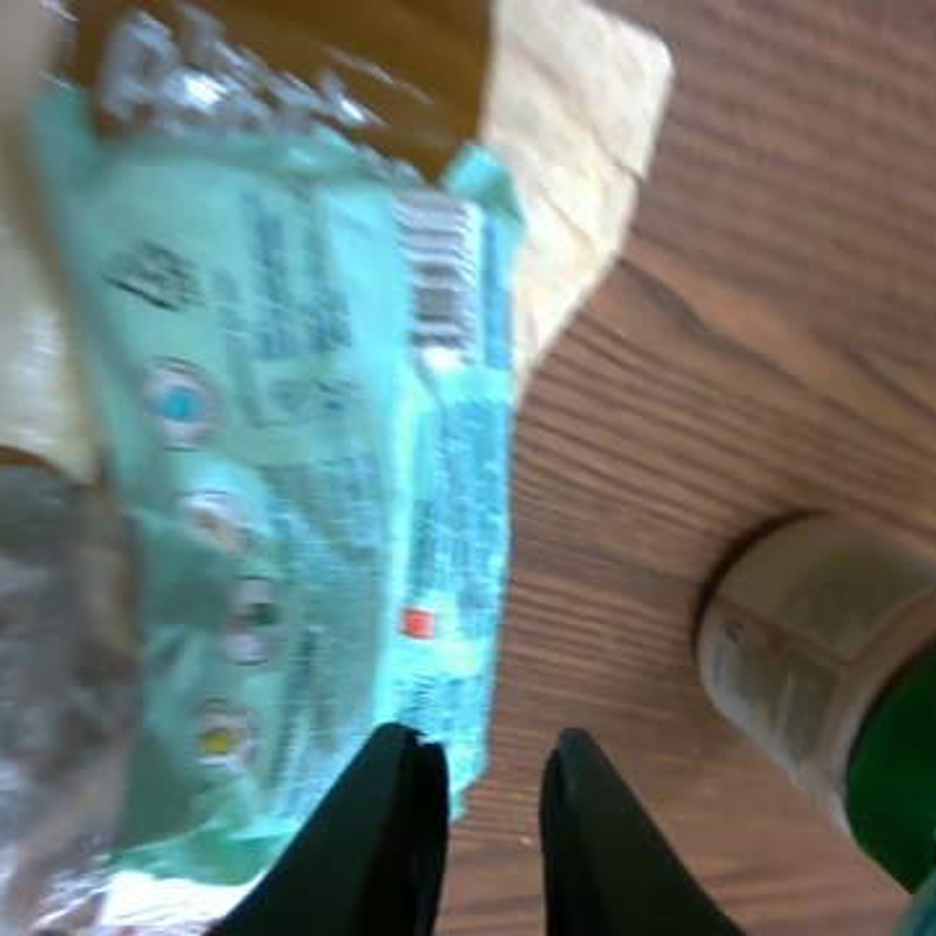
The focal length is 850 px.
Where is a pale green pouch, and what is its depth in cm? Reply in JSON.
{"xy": [295, 276], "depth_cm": 12.1}
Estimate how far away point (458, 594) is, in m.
0.140
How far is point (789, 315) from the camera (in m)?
0.211
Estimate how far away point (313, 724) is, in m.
0.129
